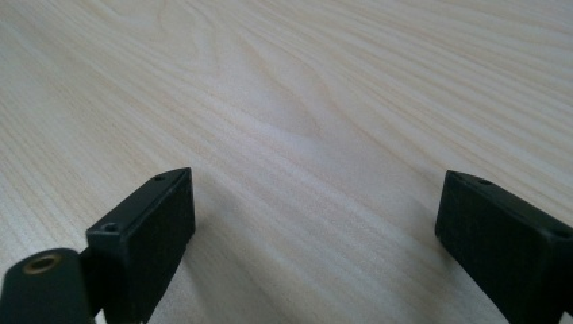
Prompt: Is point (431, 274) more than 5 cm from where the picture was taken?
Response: yes

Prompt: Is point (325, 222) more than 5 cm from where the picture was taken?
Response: yes

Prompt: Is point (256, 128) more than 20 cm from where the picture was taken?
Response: no

